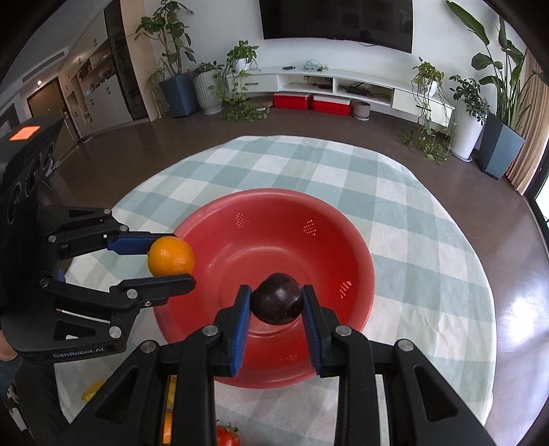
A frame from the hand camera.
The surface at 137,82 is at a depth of 171 centimetres.
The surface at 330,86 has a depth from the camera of 148 centimetres.
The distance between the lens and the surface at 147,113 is 208 centimetres.
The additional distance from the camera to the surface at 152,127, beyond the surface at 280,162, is 166 centimetres.
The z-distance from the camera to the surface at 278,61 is 149 centimetres.
